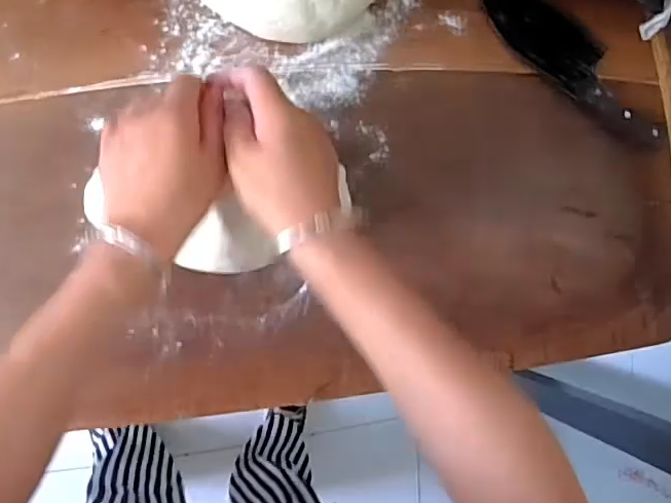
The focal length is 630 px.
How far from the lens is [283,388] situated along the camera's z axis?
1.711 ft

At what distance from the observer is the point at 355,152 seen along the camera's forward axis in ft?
1.74

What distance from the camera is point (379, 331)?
1.155 ft

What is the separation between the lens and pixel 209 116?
0.39 meters

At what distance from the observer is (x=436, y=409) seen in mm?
337

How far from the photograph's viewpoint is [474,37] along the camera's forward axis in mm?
560

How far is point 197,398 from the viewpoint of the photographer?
19.74 inches

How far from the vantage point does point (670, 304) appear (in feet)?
2.04

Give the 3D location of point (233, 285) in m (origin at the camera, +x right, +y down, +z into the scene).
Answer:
(-0.081, 0.027, 0.496)

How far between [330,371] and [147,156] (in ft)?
0.85

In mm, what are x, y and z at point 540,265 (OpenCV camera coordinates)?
(195, 8, 575)

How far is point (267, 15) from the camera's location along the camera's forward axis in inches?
18.61

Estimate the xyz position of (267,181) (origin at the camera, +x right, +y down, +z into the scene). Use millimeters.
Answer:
(-39, -41, 366)
